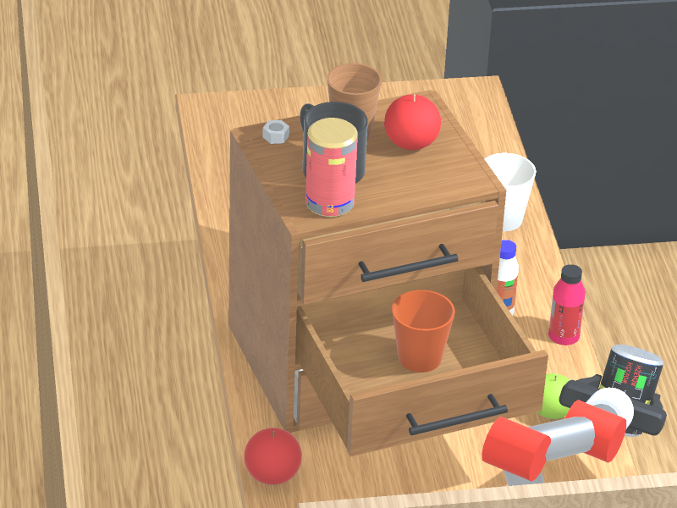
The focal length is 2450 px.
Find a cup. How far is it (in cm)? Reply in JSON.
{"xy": [421, 328], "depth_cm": 342.0}
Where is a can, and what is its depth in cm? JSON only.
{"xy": [331, 167], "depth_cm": 322.4}
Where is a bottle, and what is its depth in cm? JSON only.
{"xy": [567, 306], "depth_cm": 359.7}
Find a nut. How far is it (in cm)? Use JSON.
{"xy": [276, 131], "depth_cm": 340.0}
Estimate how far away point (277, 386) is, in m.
3.466
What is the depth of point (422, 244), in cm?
332.9
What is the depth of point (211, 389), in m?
4.855
